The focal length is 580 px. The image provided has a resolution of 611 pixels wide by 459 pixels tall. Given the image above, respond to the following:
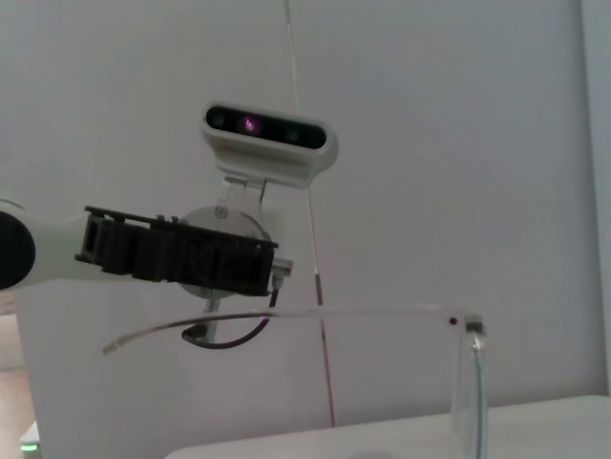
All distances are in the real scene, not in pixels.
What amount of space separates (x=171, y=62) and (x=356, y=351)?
0.450 meters

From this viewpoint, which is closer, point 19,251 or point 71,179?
point 19,251

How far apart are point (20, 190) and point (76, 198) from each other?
0.070 metres

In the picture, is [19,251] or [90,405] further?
[90,405]

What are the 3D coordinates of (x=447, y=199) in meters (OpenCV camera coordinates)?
(0.182, -0.042, 0.778)

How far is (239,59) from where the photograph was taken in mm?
744

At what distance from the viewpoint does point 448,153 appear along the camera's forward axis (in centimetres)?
77.2

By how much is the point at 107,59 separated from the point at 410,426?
610mm

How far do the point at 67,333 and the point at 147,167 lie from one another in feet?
0.794

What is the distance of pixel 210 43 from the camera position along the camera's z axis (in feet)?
2.426

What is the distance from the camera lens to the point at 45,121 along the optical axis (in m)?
0.738

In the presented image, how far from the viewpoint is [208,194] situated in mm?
759

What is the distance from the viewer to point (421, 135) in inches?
30.24

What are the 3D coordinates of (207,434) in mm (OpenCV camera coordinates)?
(-141, 275, 786)

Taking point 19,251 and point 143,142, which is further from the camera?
point 143,142

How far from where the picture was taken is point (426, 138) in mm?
769

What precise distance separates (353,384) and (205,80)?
0.449m

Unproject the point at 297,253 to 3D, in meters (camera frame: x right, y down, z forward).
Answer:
(-0.019, 0.031, 0.774)

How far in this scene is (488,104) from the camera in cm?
76.8

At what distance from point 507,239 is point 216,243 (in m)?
0.541

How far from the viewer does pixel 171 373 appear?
77.8 centimetres
